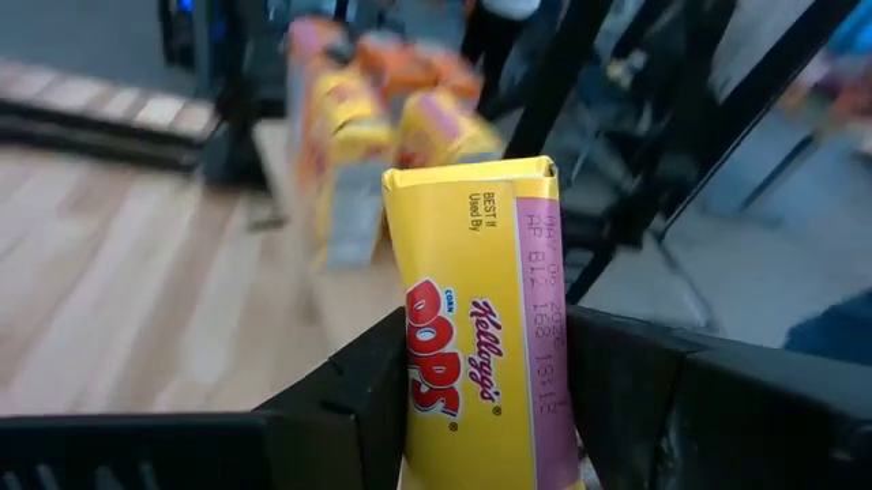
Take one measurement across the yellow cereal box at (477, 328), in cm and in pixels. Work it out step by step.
True size ≈ 3.3 cm
Edges: (407, 333), (564, 322)
Size in the image = √((564 − 407)² + (333 − 322)²) = 157 px
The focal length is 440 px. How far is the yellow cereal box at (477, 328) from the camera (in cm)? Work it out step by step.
Depth = focal length × true size ÷ size in the image = 440 × 3.3 ÷ 157 = 9.2 cm
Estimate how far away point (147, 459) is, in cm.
3.8
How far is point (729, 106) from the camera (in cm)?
226.4
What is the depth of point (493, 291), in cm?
8.9
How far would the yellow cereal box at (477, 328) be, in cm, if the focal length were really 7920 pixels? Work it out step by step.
Depth = focal length × true size ÷ size in the image = 7920 × 3.3 ÷ 157 = 166.5 cm
